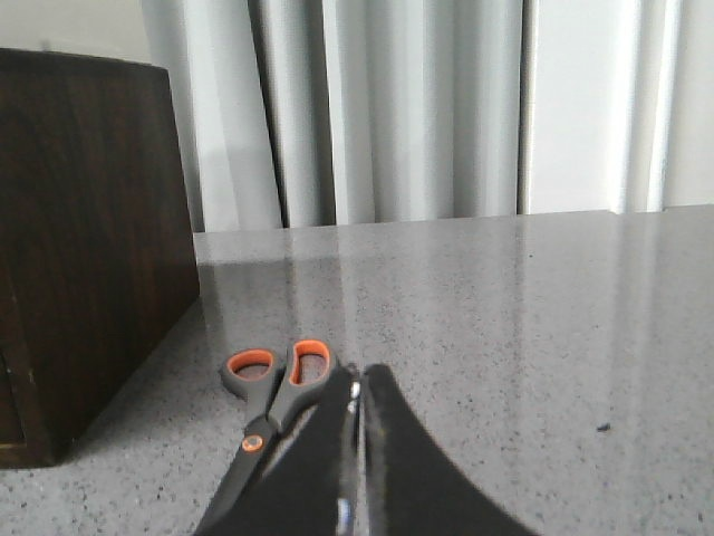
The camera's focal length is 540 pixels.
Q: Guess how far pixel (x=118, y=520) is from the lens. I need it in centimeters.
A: 25.1 centimeters
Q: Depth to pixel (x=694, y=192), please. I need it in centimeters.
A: 76.6 centimeters
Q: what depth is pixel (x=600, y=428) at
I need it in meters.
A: 0.297 meters
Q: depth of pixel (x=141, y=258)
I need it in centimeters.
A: 39.8 centimeters
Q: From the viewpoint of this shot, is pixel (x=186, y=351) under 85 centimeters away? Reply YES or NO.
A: YES
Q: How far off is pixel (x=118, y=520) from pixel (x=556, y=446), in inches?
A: 8.5 inches
